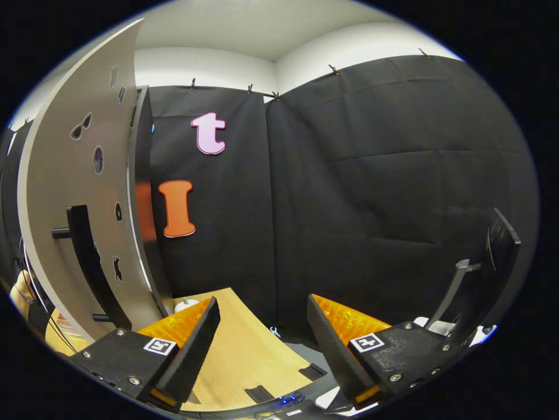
**Distance between pixel [169, 223] and pixel [336, 196] please
In inches, please. Round it.**
9 inches

**Find the depth of pixel [247, 135]. In inches, please. Round it.**
10 inches

**Now find how far pixel [247, 135] is from pixel [254, 285]. In inches, please. Round it.**
11 inches

